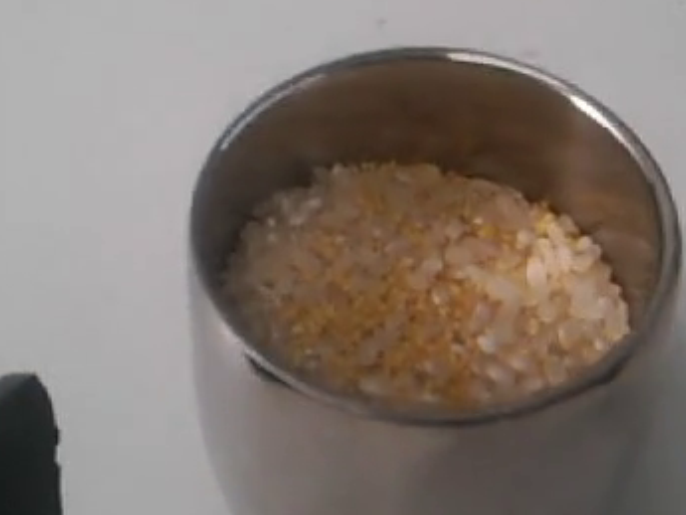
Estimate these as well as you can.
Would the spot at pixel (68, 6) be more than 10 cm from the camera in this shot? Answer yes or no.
Yes.
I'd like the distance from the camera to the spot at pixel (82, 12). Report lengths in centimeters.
Approx. 27.7 cm.
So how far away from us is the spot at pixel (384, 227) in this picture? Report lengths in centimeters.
Approx. 15.1 cm.
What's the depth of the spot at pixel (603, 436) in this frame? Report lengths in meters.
Approx. 0.126 m.
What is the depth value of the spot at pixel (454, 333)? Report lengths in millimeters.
Approx. 136 mm.
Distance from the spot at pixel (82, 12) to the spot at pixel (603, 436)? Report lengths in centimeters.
Approx. 20.6 cm.
